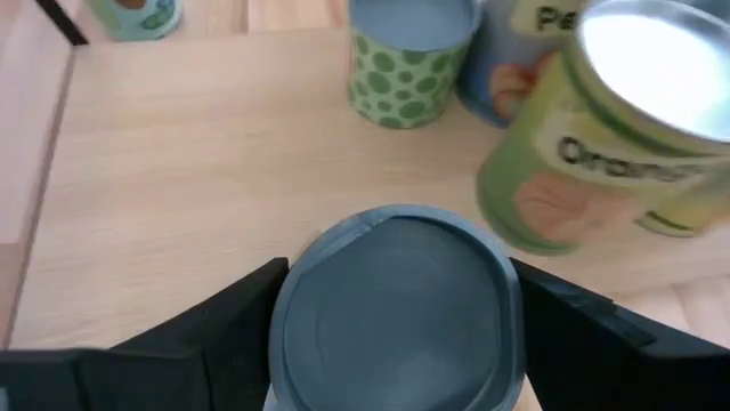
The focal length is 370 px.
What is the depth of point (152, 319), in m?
0.166
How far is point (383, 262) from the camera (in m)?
0.104
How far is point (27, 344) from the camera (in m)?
0.159
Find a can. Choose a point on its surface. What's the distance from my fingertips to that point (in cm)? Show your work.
Where the fingertips would meet: pixel (397, 269), depth ≈ 10.9 cm
Can: pixel (617, 138), depth ≈ 10.9 cm
Ahead = object depth - fingertip depth = 10.9 - 10.9 = 0.0 cm
Right of the fingertips ≈ 6.6 cm
Down from the fingertips ≈ -3.9 cm
Straight-line distance = √(ahead² + right² + down²) = √(0.0² + 6.6² + (-3.9)²) = 7.7 cm
